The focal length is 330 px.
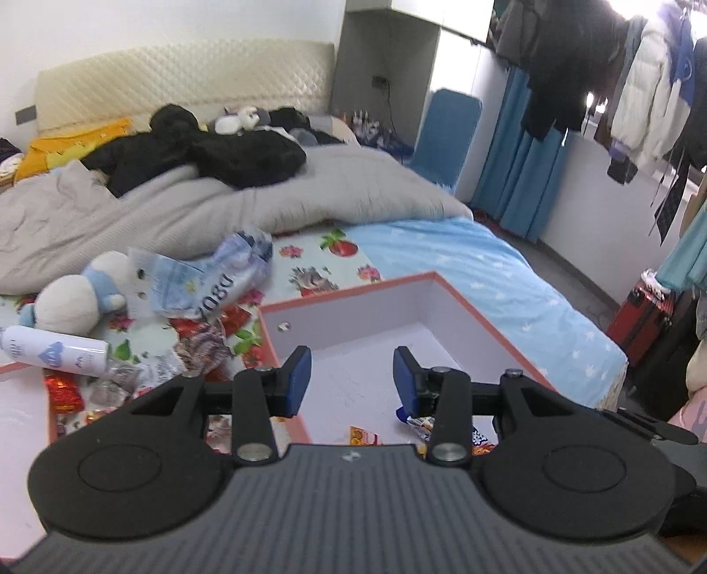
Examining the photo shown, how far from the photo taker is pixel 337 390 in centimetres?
47.2

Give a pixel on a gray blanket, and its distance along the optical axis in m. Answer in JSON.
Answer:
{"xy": [265, 199], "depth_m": 0.762}

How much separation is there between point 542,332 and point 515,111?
1.966 m

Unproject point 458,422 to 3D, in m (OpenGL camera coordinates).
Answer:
(0.025, -0.035, -0.070)

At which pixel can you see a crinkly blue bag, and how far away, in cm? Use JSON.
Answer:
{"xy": [212, 283], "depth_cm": 52.9}

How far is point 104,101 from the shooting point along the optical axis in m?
1.196

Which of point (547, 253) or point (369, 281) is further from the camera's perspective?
point (547, 253)

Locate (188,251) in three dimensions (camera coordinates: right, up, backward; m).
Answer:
(-0.344, 0.053, -0.630)

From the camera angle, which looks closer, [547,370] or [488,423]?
[488,423]

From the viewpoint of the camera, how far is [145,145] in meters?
0.824

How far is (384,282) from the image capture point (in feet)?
1.701

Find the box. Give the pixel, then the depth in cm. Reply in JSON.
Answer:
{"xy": [482, 318], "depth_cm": 46.9}

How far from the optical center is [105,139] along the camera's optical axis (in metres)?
1.168

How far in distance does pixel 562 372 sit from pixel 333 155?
3.186ft

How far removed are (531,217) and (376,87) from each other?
140.4 centimetres

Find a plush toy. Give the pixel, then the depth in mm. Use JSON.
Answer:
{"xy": [80, 292], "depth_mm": 406}

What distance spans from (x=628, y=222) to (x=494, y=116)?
3.933ft

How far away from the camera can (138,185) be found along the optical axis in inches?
28.63

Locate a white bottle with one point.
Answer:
(53, 349)

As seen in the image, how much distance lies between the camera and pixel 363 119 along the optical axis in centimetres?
204.6

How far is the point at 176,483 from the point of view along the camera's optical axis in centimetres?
4.5

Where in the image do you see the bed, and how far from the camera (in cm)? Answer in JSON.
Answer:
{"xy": [486, 261], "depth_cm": 83.5}

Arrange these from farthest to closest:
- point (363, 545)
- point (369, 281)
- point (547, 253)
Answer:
point (547, 253) > point (369, 281) > point (363, 545)
